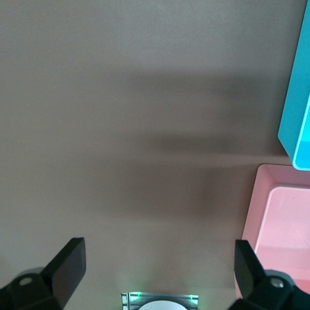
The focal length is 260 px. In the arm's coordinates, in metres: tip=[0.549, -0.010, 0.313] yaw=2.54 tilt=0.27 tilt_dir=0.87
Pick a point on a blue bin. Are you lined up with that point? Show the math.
Blue bin: pixel (292, 105)
Spot straight below the gripper: (176, 119)
Gap right in the picture: about 0.186 m
Gap up in the picture: about 0.033 m
Picture right, in the arm's axes = (cos(yaw), sin(yaw)) = (cos(2.54), sin(2.54)) = (-0.824, 0.566)
Picture up, in the arm's axes = (-sin(yaw), cos(yaw)) = (-0.566, -0.824)
Move = gap right * picture right + gap up * picture up = 0.186 * (-0.824, 0.566) + 0.033 * (-0.566, -0.824) = (-0.172, 0.078) m
Goal = tip + move = (0.549, -0.010) + (-0.172, 0.078) = (0.377, 0.068) m
Distance to move = sqrt((-0.172)^2 + 0.078^2) = 0.189 m
Lined up (within 0.02 m)? 0.189 >= 0.02, so no
